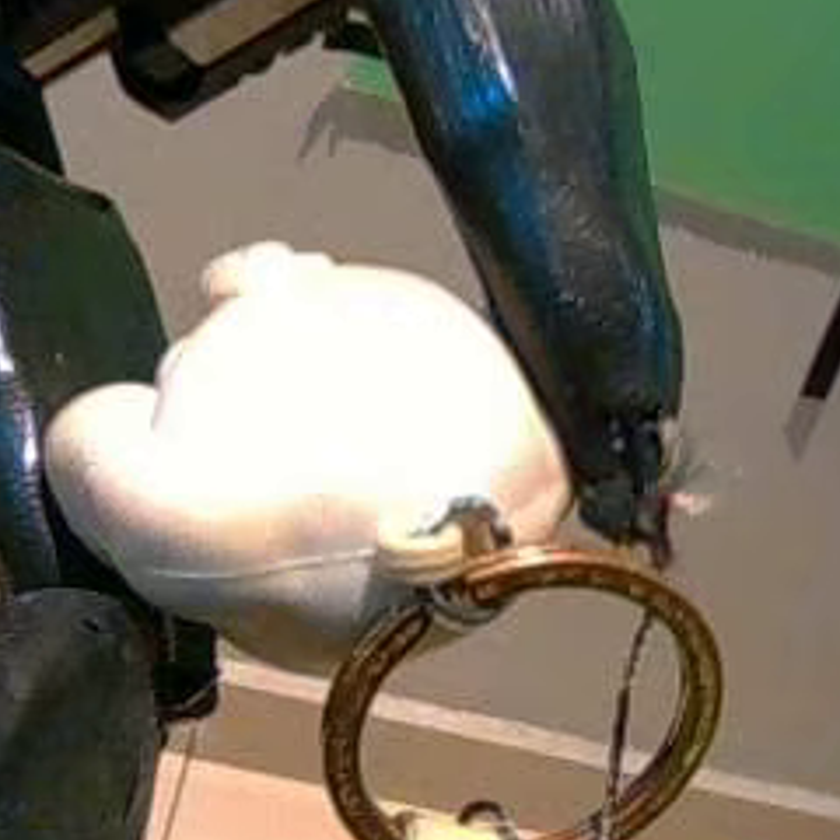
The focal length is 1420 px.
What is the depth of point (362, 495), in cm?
9.9
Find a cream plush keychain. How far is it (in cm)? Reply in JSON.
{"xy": [271, 491], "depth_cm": 9.9}
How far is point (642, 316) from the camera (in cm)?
11.1
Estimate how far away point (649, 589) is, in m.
0.105
